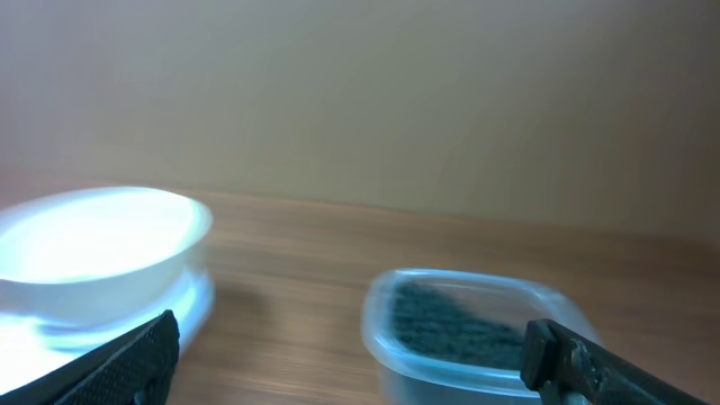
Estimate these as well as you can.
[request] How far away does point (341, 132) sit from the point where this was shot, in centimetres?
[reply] 60.2
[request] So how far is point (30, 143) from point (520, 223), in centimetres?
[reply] 90.3
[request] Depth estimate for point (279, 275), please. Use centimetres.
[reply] 44.2
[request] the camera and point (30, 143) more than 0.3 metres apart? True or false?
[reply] True.
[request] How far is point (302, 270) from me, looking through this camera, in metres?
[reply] 0.454
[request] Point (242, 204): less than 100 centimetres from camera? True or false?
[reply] True.
